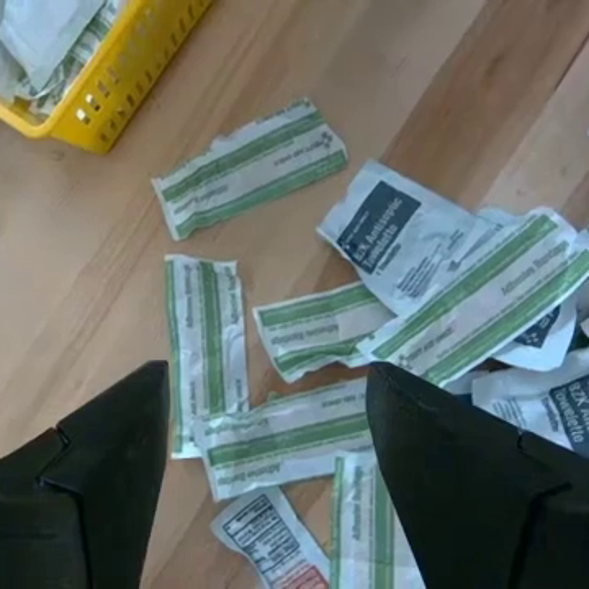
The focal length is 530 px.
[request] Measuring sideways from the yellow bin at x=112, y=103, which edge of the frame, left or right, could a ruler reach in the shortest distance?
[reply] left
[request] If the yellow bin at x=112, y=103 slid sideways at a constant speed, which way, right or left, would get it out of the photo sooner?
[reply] left
